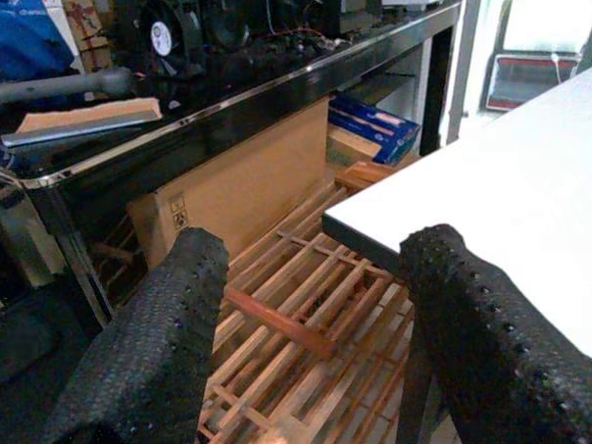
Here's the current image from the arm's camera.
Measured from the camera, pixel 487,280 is 7.3 centimetres away.
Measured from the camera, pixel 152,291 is 6.9 centimetres away.
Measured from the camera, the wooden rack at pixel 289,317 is 50.4 centimetres away.
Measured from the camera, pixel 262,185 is 68.7 centimetres away.
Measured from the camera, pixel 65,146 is 41.2 centimetres away.
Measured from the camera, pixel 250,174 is 65.0 centimetres away.
